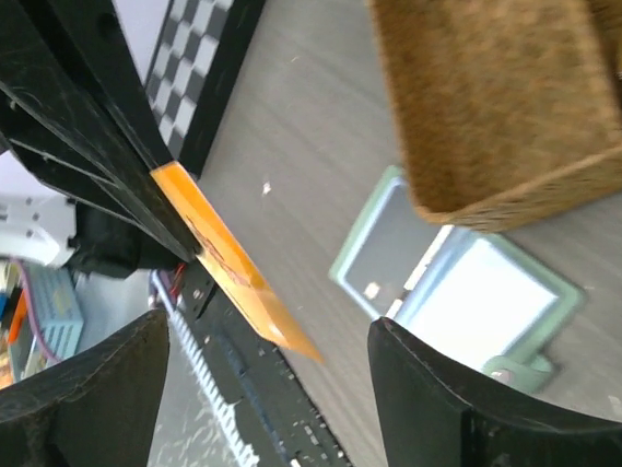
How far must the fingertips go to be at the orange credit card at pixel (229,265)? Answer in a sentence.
Right now, the orange credit card at pixel (229,265) is 2.8 centimetres from the gripper tips.
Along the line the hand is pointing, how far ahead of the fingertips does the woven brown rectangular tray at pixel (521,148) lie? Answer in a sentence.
The forward offset of the woven brown rectangular tray at pixel (521,148) from the gripper's fingertips along the tool axis is 15.3 centimetres.
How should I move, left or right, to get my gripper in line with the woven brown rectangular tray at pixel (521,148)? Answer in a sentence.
To bring the tool in line with the woven brown rectangular tray at pixel (521,148), nudge it right.
